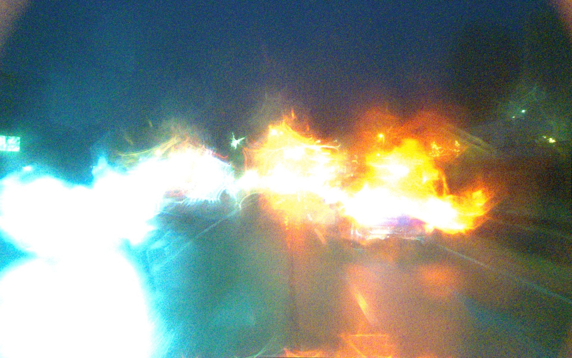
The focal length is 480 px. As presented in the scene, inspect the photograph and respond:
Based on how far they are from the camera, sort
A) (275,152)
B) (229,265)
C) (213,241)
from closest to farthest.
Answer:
(229,265) → (213,241) → (275,152)

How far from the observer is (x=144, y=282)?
6867 millimetres

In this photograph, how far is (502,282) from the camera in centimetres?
723

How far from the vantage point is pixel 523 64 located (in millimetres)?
11607

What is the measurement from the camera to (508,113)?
38.5ft

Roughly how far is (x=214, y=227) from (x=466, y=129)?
21339 mm

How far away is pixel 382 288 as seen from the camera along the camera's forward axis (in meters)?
6.75

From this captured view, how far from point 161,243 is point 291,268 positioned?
3765mm

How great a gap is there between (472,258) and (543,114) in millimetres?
4558

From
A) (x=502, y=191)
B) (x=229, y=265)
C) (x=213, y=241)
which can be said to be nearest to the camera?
(x=229, y=265)

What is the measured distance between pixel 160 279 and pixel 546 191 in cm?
1948

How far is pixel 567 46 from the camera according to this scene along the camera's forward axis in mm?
11430

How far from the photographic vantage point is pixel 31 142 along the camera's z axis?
52.0m

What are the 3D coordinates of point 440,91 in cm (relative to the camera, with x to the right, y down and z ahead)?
(842, -451, 2702)

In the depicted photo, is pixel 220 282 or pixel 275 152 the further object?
pixel 275 152

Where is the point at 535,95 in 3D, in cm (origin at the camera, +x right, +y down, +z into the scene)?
(589, -184, 1157)

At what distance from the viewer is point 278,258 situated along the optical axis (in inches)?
350

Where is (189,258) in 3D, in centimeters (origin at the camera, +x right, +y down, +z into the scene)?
(-189, 145, 895)

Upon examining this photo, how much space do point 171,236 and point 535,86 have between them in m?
9.49

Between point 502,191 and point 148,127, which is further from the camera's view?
point 148,127

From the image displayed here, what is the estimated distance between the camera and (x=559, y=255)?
8867 mm

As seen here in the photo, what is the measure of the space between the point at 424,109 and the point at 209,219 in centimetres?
1572

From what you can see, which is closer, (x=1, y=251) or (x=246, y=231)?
(x=1, y=251)
